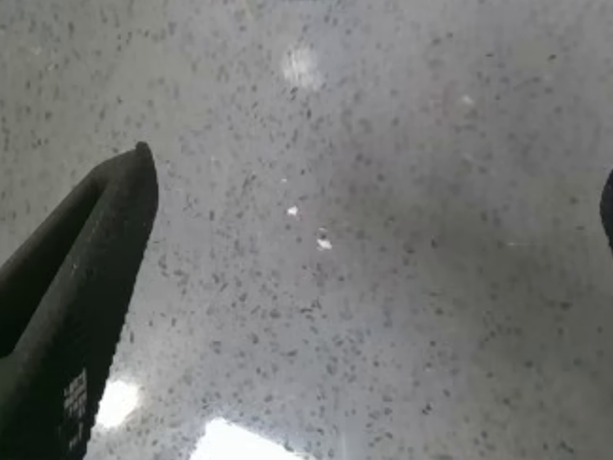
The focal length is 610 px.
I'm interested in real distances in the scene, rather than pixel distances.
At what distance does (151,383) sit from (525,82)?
21.6cm

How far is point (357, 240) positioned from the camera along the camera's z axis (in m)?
0.273

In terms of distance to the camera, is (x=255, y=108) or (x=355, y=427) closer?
(x=355, y=427)

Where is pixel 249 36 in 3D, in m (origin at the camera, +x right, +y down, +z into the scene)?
(-0.027, -0.092, 0.290)

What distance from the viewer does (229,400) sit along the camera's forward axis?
27.0 cm

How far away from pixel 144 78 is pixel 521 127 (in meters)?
0.178

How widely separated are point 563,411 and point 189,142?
0.202m

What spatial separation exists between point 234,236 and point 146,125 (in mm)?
69

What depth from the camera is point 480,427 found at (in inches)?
10.15

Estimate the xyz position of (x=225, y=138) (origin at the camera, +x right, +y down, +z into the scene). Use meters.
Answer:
(-0.037, -0.043, 0.285)

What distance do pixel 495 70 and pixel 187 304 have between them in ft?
0.577

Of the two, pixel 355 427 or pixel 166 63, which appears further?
pixel 166 63

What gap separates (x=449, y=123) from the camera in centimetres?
27.6

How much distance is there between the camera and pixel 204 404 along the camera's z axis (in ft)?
0.887

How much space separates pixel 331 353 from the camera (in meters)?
0.268

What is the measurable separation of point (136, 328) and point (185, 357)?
2.6 centimetres

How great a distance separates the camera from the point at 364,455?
0.856 ft

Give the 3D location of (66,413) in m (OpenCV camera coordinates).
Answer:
(-0.031, 0.024, 0.082)

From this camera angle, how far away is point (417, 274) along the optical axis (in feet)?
0.881

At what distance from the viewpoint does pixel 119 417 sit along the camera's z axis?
273mm
